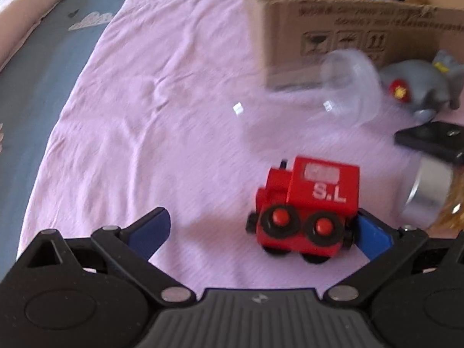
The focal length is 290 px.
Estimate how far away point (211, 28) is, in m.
0.282
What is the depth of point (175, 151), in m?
0.186
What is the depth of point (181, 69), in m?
0.239
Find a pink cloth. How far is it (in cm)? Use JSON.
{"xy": [147, 132], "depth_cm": 19.6}
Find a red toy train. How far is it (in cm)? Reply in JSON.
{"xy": [306, 206], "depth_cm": 12.1}
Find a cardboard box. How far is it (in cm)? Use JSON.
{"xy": [297, 23], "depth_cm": 17.1}
